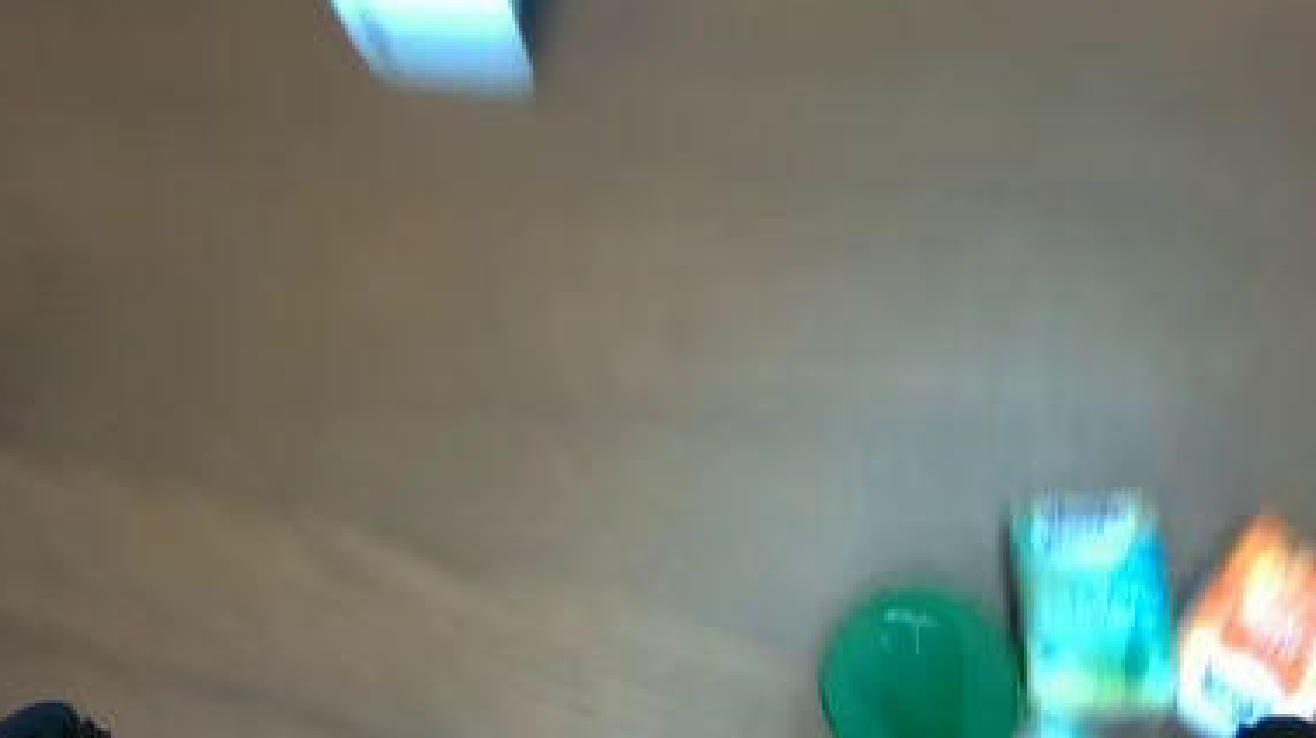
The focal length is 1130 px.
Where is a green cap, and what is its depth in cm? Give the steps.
Position in the image: (917, 663)
Edge pixels: (823, 687), (1018, 687)
Apparent size = 1018 - 823 = 195 px
Actual size ≈ 6.2 cm
Distance = focal length * actual size / apparent size = 1130 * 6.2 / 195 = 35.9 cm
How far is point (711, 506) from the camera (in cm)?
47.4
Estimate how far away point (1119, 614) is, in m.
0.401
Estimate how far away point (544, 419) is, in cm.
49.5
